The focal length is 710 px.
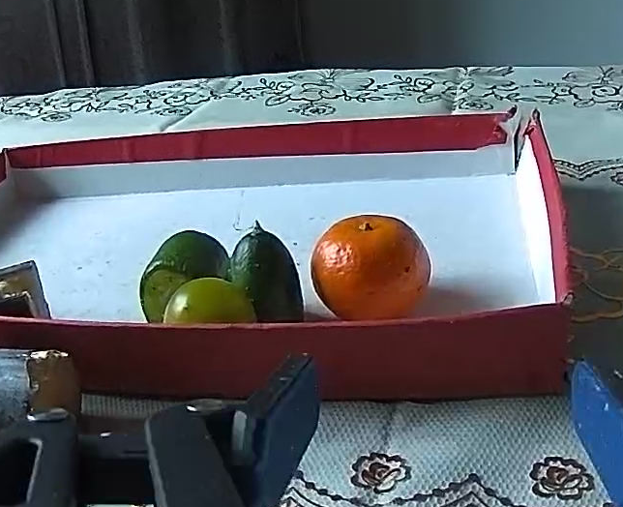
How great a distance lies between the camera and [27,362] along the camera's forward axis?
21.7 centimetres

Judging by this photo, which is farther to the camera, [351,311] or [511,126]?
[511,126]

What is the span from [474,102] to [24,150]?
32.0 centimetres

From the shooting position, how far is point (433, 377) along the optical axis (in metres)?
0.221

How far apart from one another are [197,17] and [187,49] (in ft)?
0.204

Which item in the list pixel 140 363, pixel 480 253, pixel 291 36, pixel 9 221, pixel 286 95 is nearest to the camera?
pixel 140 363

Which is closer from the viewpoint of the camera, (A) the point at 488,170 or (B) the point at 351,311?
(B) the point at 351,311

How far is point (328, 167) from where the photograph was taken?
15.41 inches

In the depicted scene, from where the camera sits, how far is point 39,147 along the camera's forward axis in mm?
423

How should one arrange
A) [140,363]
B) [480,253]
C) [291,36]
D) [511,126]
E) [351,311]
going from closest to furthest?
[140,363] < [351,311] < [480,253] < [511,126] < [291,36]

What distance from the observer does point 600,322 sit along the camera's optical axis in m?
0.257

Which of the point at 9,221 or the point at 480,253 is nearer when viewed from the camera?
the point at 480,253

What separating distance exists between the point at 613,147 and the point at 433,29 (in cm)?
84.5

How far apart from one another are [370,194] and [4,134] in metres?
0.364

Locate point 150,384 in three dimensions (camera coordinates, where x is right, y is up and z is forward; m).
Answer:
(-0.056, -0.045, 0.242)

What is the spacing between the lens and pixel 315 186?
39.3 centimetres

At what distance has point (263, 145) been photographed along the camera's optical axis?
398mm

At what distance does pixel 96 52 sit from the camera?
1027 millimetres

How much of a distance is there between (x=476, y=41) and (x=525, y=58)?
93 mm

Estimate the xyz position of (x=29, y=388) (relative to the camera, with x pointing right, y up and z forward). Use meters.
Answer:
(-0.089, -0.042, 0.211)

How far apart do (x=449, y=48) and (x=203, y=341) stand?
1.075m

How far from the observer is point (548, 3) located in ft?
3.442

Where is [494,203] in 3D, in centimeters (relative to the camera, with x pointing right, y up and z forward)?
(9.0, 2.4, 34.9)
